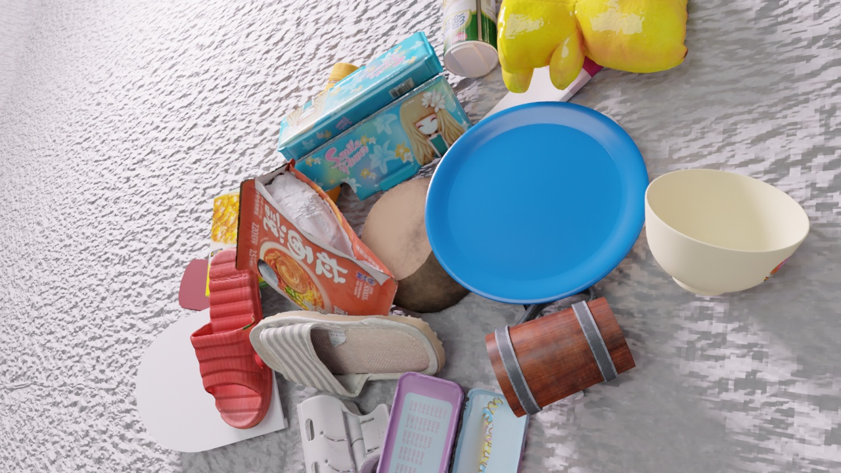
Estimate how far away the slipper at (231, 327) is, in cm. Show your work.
Opposite edges: (218, 251), (246, 428)
Real span across the line of sight ≈ 24.1 cm
Span in the image = √((246 − 218)² + (428 − 251)²) = 179 px
Focal length ≈ 600 px
Distance = focal length × real span / span in the image = 600 × 24.1 / 179 = 80.8 cm
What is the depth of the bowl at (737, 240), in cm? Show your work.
Opposite edges: (645, 229), (809, 229)
Real span across the line of sight ≈ 13.4 cm
Span in the image = 809 − 645 = 164 px
Distance = focal length × real span / span in the image = 600 × 13.4 / 164 = 49.0 cm
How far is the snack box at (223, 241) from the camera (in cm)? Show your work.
Opposite edges: (218, 196), (208, 296)
Real span across the line of sight ≈ 15.0 cm
Span in the image = √((218 − 208)² + (296 − 196)²) = 100 px
Distance = focal length × real span / span in the image = 600 × 15.0 / 100 = 90.0 cm
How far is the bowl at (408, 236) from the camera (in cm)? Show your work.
Opposite edges: (393, 187), (436, 312)
Real span across the line of sight ≈ 15.4 cm
Span in the image = √((436 − 393)² + (312 − 187)²) = 132 px
Distance = focal length × real span / span in the image = 600 × 15.4 / 132 = 70.0 cm
